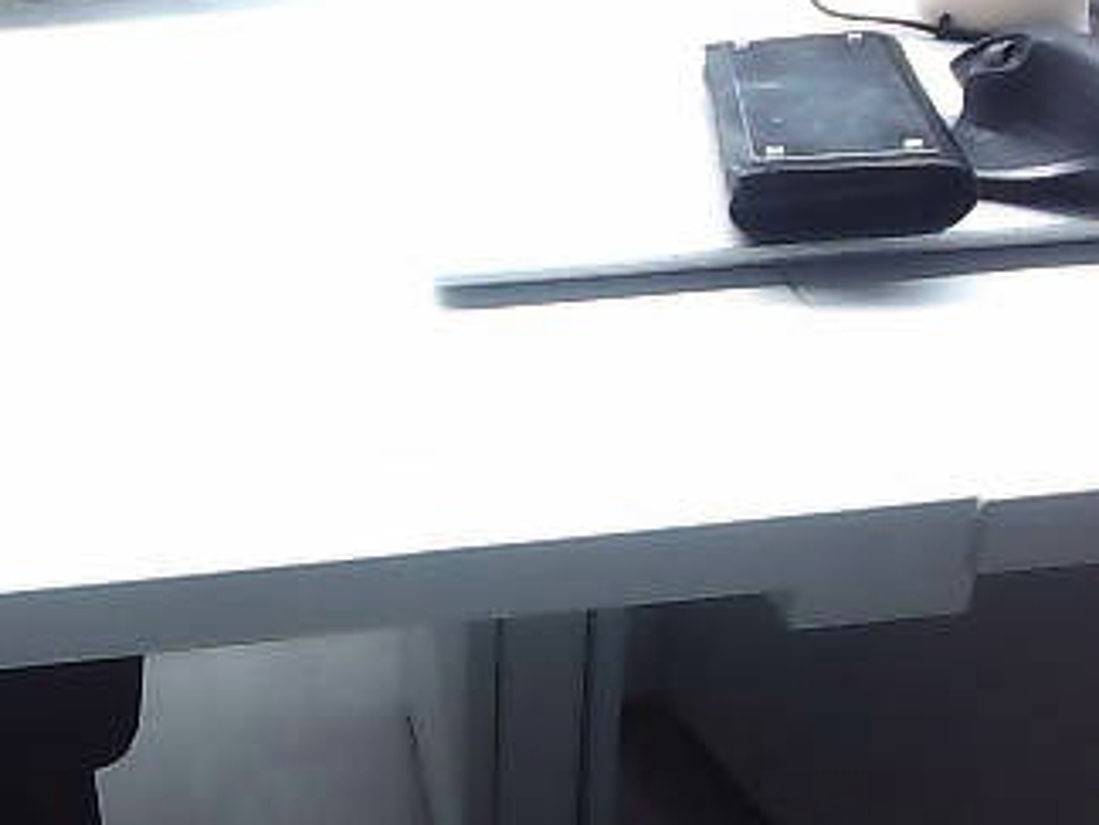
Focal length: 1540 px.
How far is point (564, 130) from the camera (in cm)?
74.6
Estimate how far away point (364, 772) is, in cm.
167.7
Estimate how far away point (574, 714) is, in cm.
124.3
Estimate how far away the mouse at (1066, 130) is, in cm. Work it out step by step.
True size: about 6.9 cm
Edges: (1066, 32), (1066, 205)
Size in the image = 205 - 32 = 173 px
Distance from the camera = focal length * true size / size in the image = 1540 * 6.9 / 173 = 61.4 cm
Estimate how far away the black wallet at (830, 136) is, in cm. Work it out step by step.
True size: about 8.3 cm
Edges: (719, 147), (945, 126)
Size in the image = sqrt((945 - 719)^2 + (147 - 126)^2) = 227 px
Distance from the camera = focal length * true size / size in the image = 1540 * 8.3 / 227 = 56.3 cm
